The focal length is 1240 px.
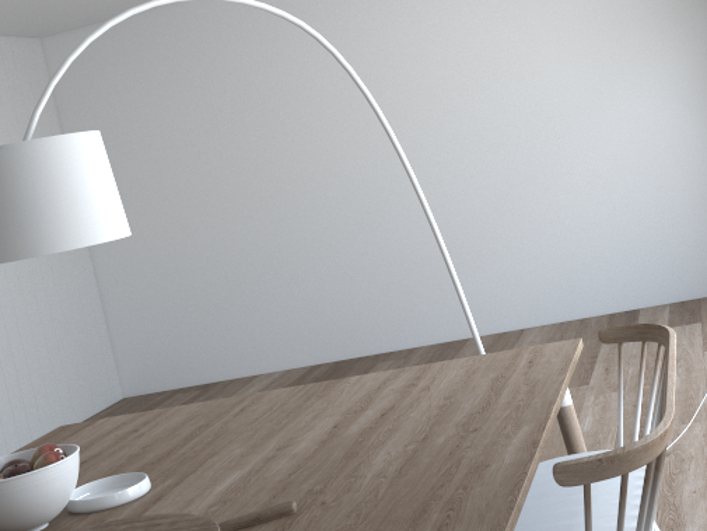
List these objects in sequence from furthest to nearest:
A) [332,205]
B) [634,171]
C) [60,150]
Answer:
[332,205]
[634,171]
[60,150]

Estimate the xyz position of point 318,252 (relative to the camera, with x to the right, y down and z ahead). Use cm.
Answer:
(-26, -9, 908)

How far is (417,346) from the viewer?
354 inches

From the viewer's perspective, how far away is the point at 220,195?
363 inches

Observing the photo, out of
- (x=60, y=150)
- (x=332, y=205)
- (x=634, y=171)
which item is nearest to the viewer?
(x=60, y=150)

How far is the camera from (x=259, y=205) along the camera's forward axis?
9151mm

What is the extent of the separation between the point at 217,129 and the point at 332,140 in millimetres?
887

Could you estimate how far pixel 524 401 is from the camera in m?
3.21

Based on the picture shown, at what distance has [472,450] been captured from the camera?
2.84 meters

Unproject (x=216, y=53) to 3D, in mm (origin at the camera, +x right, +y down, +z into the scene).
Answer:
(-1016, -1558, 9069)

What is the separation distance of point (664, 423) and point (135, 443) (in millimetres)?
1853

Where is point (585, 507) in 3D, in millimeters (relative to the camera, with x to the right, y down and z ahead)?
(448, 465, 2394)

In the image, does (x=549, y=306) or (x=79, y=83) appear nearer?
(x=549, y=306)

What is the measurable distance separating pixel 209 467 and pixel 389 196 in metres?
5.76

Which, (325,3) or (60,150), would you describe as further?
(325,3)

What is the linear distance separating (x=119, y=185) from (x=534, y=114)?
319cm

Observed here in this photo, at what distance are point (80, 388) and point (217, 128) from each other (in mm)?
2153

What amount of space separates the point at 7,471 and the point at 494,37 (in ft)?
20.4

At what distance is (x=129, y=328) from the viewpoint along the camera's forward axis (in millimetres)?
9560

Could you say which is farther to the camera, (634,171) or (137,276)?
(137,276)

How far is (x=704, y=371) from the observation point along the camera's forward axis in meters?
6.32

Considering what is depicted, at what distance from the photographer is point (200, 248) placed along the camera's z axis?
9319 millimetres

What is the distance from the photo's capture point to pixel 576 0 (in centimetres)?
836
